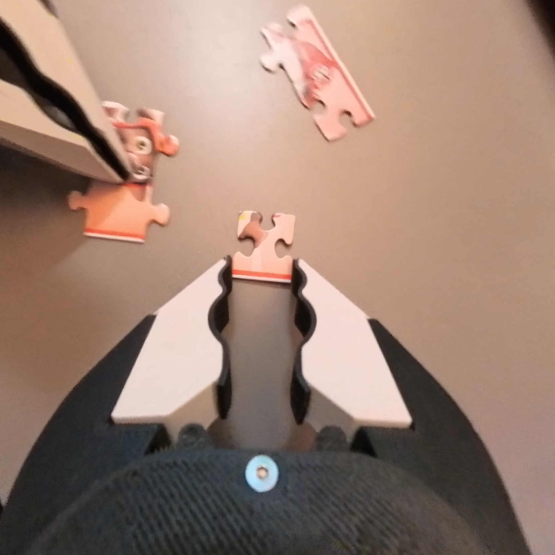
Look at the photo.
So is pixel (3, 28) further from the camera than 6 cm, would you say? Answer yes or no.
Yes
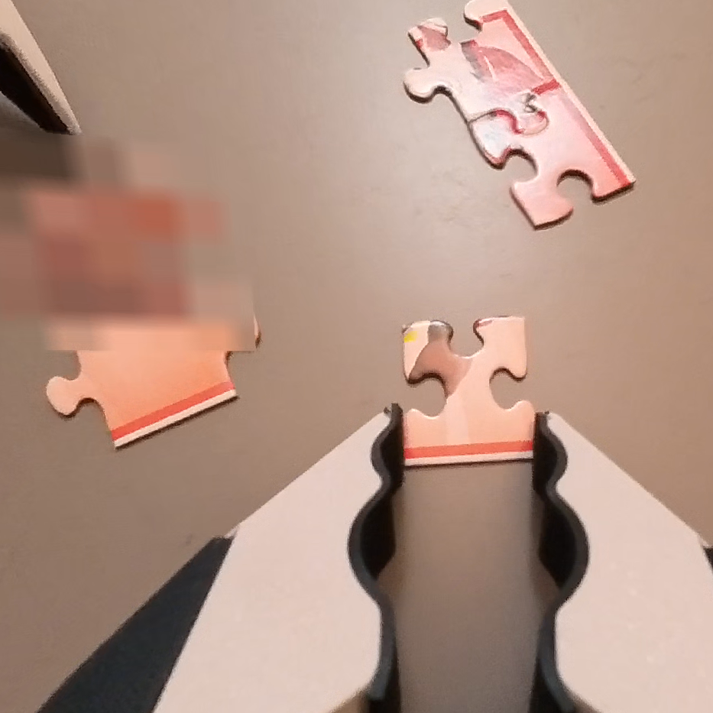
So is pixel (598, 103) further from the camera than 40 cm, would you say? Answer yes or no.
No
